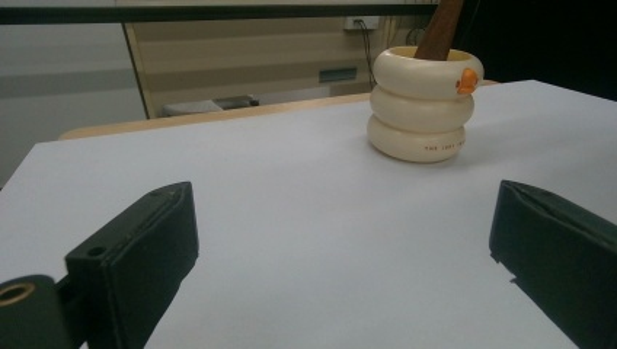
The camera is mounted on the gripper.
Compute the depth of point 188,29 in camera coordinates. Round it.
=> 124 cm
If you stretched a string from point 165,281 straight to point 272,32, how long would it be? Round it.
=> 146 cm
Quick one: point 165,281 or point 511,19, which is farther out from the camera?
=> point 511,19
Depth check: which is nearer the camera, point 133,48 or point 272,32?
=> point 133,48
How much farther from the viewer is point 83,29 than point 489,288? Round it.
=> 89 cm
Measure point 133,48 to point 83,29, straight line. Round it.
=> 16 cm
